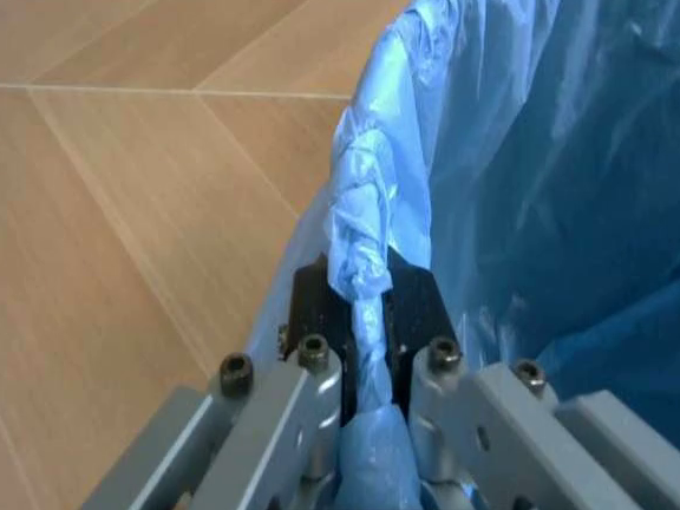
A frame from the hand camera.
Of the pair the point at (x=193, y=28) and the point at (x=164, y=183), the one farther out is the point at (x=193, y=28).
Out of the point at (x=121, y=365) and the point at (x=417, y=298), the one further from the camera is the point at (x=121, y=365).
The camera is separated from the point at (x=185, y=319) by 31.9 cm.
